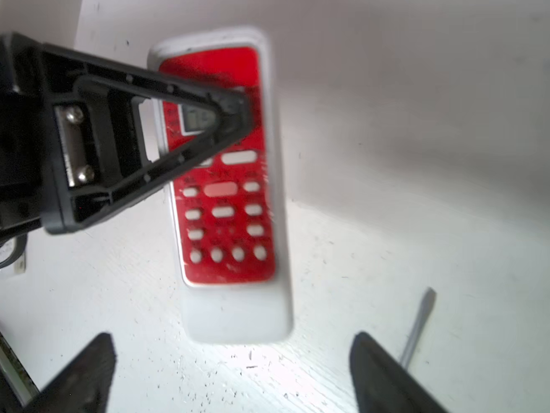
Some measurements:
### To bring the black-handled screwdriver near column 417, row 325 horizontally closer to the remote control near column 228, row 220, is moving it rightward in the image the wrong way?
yes

### Would the black-handled screwdriver near column 417, row 325 need a longer hook than the remote control near column 228, row 220 to pull it in to the camera?
yes

### A curtain is raised over the photo from its bottom edge. Which of the black-handled screwdriver near column 417, row 325 or the remote control near column 228, row 220 gets covered first?
the black-handled screwdriver

### Is it true that the black-handled screwdriver near column 417, row 325 is anywhere but the right half of the image?
no

### If the camera's near clipping plane were pushed steadily outward, which of the remote control near column 228, row 220 or the black-handled screwdriver near column 417, row 325 would get clipped first?
the remote control

